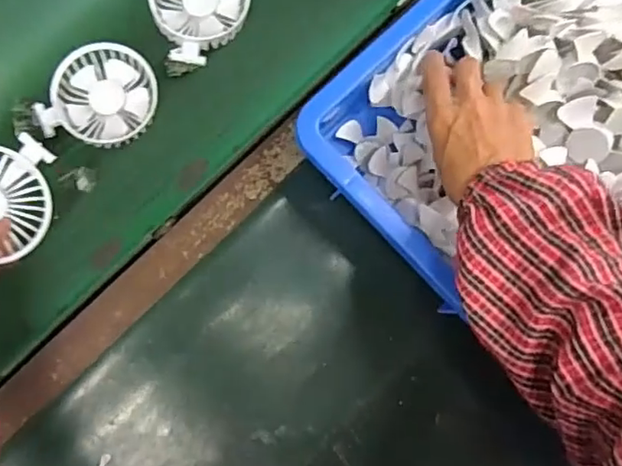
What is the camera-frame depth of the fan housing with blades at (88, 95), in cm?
51.9
